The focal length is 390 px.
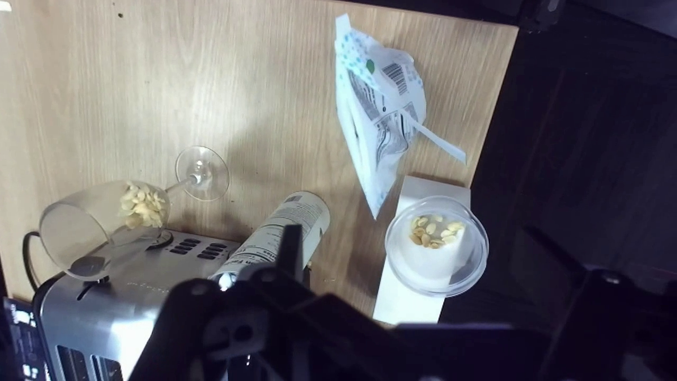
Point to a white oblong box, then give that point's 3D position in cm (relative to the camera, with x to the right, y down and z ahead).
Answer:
(404, 305), at (8.2, 13.9, 47.6)

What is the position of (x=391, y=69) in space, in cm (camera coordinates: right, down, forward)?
(5.1, -12.0, 37.7)

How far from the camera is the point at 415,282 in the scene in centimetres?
39.4

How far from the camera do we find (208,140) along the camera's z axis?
52.6 cm

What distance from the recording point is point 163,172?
1.848ft

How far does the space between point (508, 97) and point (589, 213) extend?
1.449ft

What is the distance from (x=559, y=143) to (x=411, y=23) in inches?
35.86

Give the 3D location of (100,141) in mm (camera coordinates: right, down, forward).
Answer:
(-348, -75, 570)

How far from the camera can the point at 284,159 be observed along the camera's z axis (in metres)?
0.508

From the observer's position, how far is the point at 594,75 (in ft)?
3.432

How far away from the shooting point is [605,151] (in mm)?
1111

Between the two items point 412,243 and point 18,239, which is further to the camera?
point 18,239

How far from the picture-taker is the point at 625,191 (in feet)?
3.731

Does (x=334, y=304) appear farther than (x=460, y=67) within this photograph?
No

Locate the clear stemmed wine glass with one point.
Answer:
[100, 211]

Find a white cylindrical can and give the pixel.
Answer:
(270, 235)

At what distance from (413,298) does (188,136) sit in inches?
14.41

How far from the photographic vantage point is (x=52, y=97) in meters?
0.563

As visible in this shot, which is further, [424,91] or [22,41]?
[22,41]

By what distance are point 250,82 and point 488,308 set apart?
122.4 centimetres
